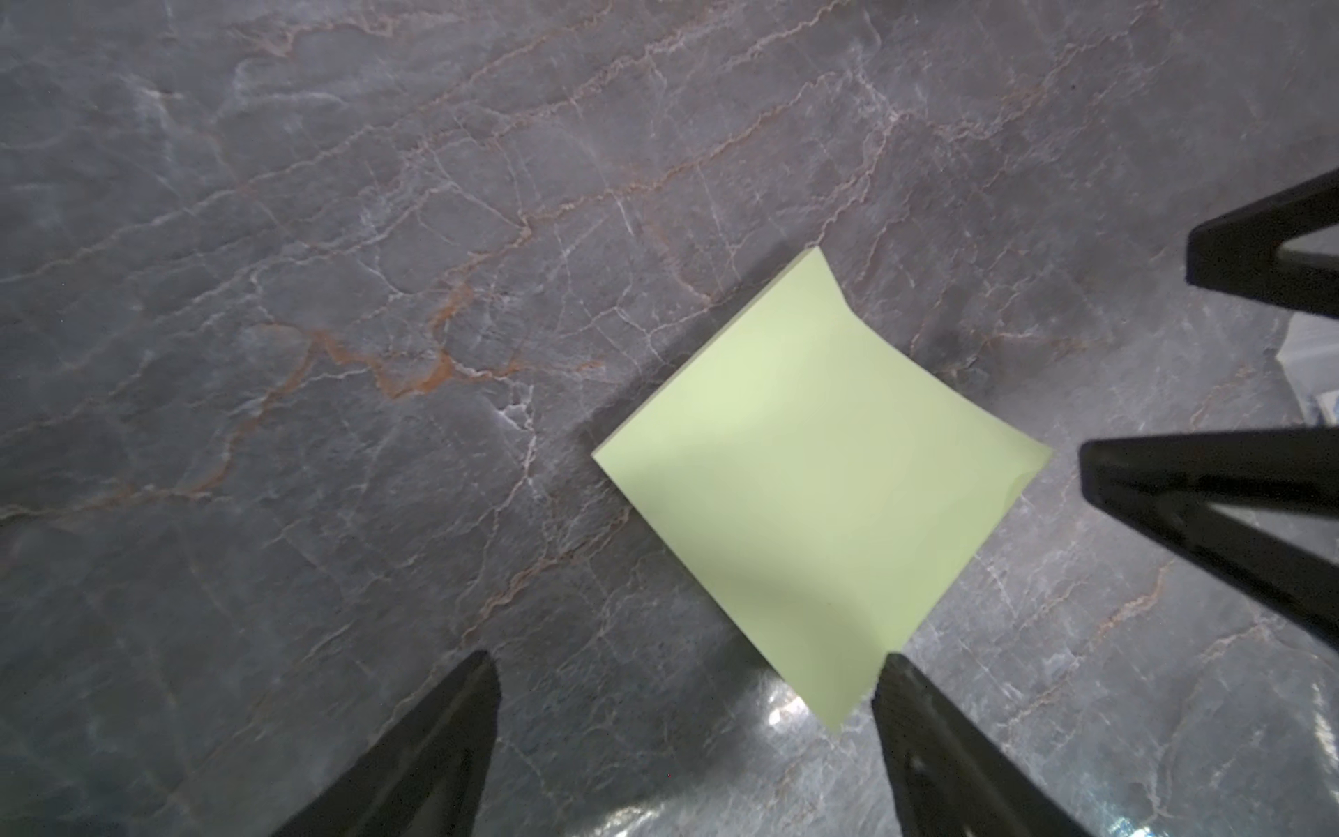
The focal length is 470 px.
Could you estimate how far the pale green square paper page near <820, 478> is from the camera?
Approx. 12.1 cm
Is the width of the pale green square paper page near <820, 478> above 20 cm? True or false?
False
